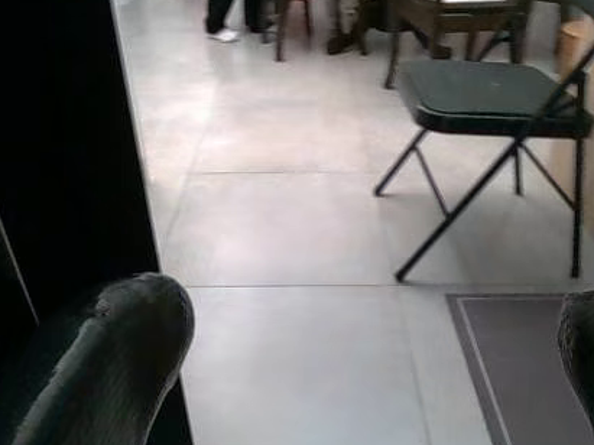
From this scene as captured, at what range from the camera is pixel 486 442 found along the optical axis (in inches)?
38.44

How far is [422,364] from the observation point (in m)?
1.119

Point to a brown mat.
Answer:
(544,416)

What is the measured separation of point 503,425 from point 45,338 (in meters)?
1.065

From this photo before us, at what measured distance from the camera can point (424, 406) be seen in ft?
3.398

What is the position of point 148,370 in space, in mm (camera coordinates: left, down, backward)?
(22, 22, -85)

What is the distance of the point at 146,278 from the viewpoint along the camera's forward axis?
0.099m

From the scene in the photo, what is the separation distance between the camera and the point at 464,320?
1.212 m

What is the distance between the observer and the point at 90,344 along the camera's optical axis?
7.2 cm

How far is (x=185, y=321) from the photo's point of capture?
10.7 centimetres

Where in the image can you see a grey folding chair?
(490, 91)

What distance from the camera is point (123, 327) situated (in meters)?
0.080

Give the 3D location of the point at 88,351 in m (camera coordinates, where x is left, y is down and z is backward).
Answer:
(0.026, 0.016, -0.071)
